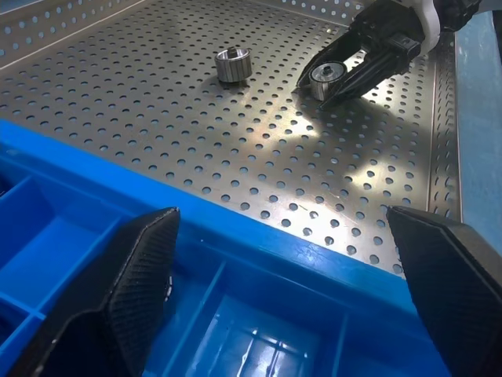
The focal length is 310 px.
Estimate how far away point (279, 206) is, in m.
0.21
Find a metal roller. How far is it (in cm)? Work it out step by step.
Position in the image: (234, 68)
Edge pixels: (216, 66), (251, 62)
Apparent span = √((251 − 216)² + (66 − 62)²) = 35 px
Real span ≈ 3.4 cm
Distance from the camera = focal length × real span / apparent span = 310 × 3.4 / 35 = 30.1 cm
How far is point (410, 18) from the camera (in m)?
0.25
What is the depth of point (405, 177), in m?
0.24
